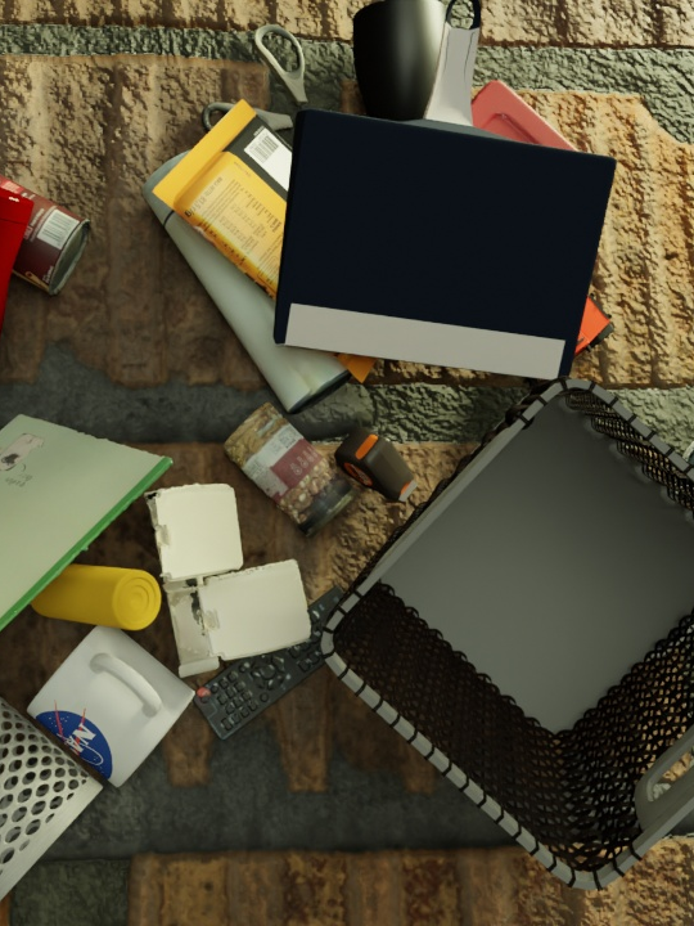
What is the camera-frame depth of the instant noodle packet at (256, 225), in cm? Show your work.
Edge pixels: (165, 176), (373, 367)
Actual size across the line of sight ≈ 23.2 cm
Size in pixels = √((373 - 165)² + (367 - 176)²) = 282 px
Focal length ≈ 1180 px
Distance = focal length · actual size / size in pixels = 1180 · 23.2 / 282 = 97.1 cm
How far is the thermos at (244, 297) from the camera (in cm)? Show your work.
Edge pixels: (154, 172), (322, 398)
Actual size across the line of sight ≈ 23.5 cm
Size in pixels = √((322 - 154)² + (398 - 172)²) = 282 px
Distance = focal length · actual size / size in pixels = 1180 · 23.5 / 282 = 98.3 cm
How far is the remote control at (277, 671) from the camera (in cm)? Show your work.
Edge pixels: (195, 704), (343, 593)
Actual size across the line of sight ≈ 14.9 cm
Size in pixels = √((343 - 195)² + (704 - 593)²) = 185 px
Distance = focal length · actual size / size in pixels = 1180 · 14.9 / 185 = 95.0 cm
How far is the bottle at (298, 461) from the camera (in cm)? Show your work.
Edge pixels: (243, 421), (336, 515)
Actual size across the line of sight ≈ 10.8 cm
Size in pixels = √((336 - 243)² + (515 - 421)²) = 132 px
Distance = focal length · actual size / size in pixels = 1180 · 10.8 / 132 = 96.5 cm
